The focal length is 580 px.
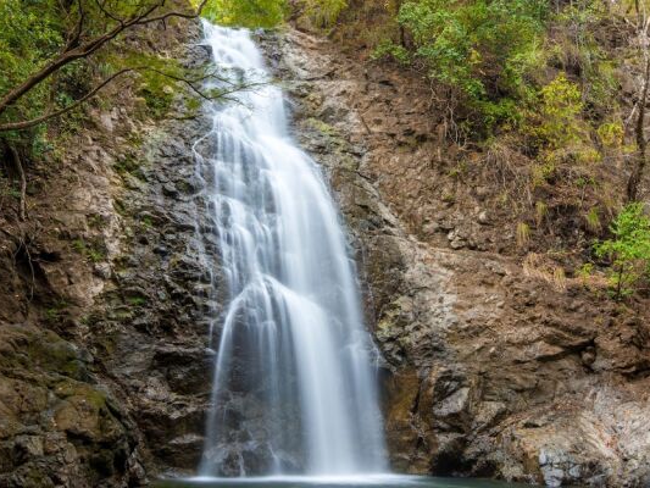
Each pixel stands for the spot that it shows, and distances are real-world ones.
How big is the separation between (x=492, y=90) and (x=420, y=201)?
4230 millimetres

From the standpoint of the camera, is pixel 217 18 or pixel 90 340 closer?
pixel 90 340

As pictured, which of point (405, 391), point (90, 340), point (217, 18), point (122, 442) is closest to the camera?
point (122, 442)

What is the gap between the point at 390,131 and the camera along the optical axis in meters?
14.6

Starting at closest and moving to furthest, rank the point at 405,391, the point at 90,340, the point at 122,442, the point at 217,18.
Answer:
the point at 122,442, the point at 90,340, the point at 405,391, the point at 217,18

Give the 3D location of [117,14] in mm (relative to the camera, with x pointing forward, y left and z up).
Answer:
(7942, 2886, 3200)

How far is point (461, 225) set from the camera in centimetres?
1254

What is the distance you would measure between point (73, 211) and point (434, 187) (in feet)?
25.4

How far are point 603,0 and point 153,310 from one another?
53.6 feet

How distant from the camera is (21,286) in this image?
7.95 meters

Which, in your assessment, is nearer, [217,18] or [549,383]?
[549,383]

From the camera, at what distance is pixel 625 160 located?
13.6 m

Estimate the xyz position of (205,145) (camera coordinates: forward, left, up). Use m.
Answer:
(12.74, 2.65, 2.18)

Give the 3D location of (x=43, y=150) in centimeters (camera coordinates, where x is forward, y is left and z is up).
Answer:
(948, 470, 156)

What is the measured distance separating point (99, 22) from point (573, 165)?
10.3m

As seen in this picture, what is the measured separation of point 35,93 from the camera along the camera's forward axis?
29.4 ft

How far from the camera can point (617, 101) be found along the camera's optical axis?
16.2 meters

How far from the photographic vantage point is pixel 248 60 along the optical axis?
57.4 feet

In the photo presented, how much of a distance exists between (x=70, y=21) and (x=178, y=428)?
584 cm

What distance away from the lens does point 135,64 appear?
375 inches

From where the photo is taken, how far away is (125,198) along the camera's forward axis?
10.3 meters

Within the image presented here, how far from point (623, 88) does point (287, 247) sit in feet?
37.9

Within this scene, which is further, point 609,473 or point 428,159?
point 428,159
